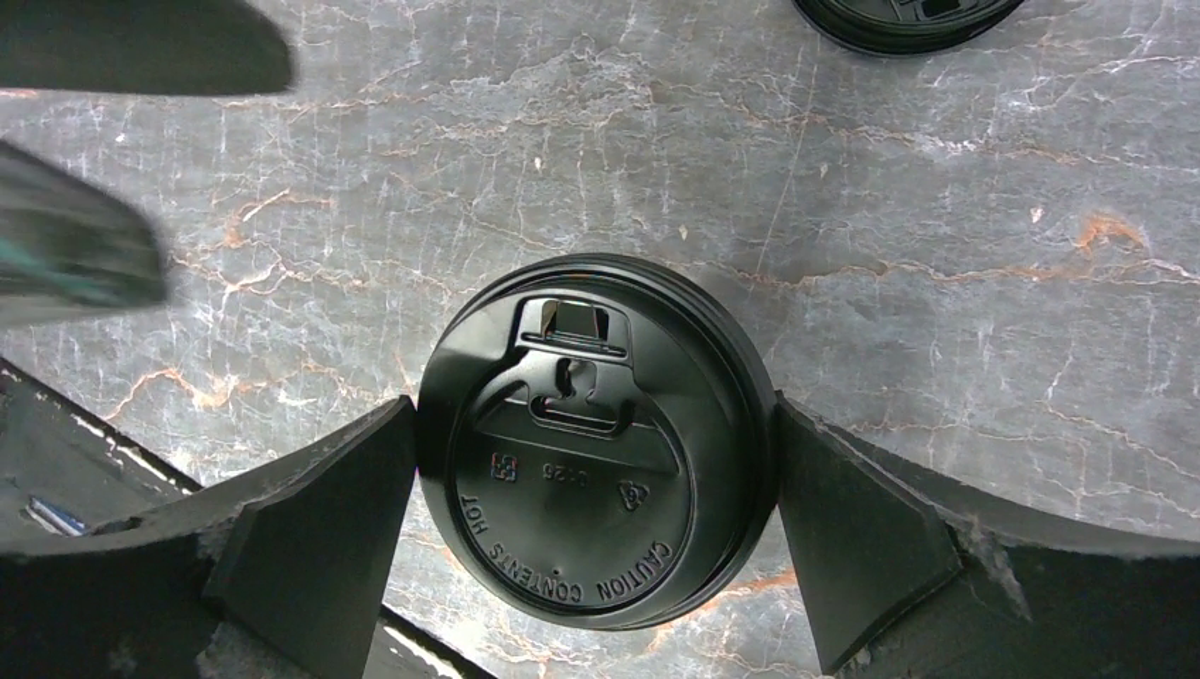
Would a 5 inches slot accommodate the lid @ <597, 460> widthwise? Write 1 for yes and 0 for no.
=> 1
